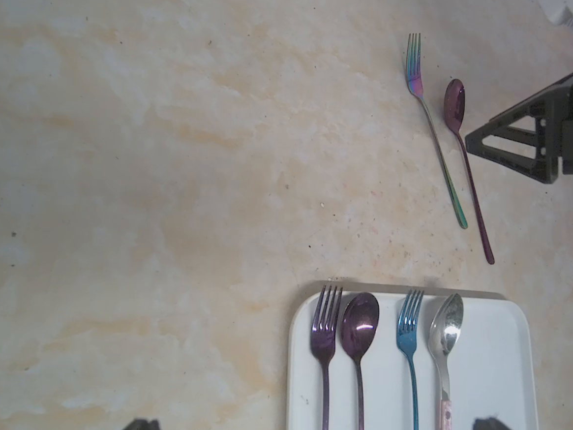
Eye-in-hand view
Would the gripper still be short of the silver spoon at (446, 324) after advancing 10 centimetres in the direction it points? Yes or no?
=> yes
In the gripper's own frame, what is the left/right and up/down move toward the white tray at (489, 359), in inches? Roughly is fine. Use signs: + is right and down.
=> [8, 7]
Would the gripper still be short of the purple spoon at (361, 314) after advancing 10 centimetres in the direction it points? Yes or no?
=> yes
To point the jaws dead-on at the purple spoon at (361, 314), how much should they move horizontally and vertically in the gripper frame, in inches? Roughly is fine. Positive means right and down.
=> [2, 4]
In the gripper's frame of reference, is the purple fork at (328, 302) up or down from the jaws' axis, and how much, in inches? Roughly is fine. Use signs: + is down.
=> 3
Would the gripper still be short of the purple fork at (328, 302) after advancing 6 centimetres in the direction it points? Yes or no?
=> yes
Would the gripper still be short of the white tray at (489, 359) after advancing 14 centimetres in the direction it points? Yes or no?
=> yes
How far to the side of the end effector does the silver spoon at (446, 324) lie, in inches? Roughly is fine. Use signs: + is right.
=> 6
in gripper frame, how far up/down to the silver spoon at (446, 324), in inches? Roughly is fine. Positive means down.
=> 5
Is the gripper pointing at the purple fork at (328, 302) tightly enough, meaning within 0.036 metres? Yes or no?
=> no
